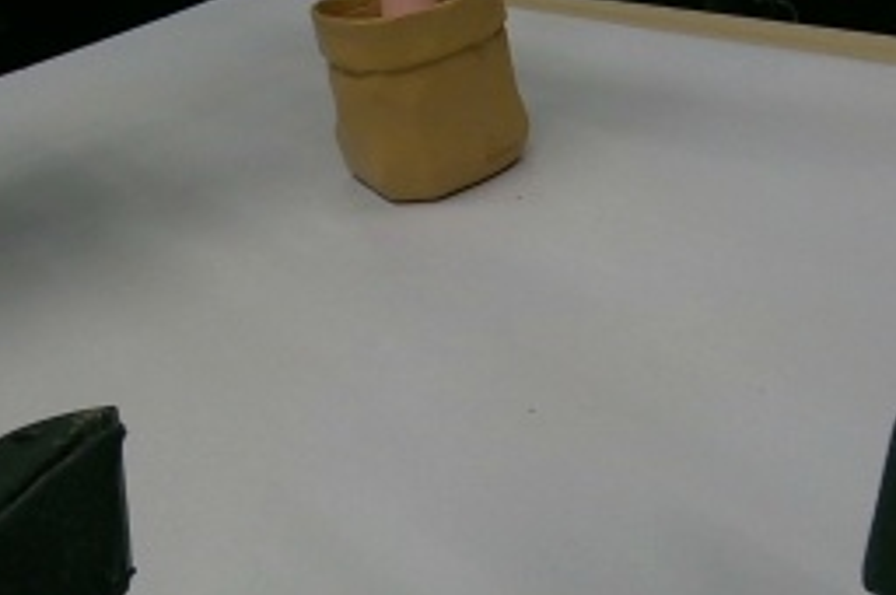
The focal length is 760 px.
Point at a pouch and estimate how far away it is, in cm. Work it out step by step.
Position in the image: (432, 85)
Edges: (409, 16), (445, 194)
Apparent size = √((445 - 409)² + (194 - 16)²) = 182 px
Real size ≈ 7.1 cm
Depth = focal length × real size / apparent size = 760 × 7.1 / 182 = 29.6 cm
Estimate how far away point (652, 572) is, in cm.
17.7
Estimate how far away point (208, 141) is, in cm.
41.8
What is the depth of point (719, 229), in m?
0.275
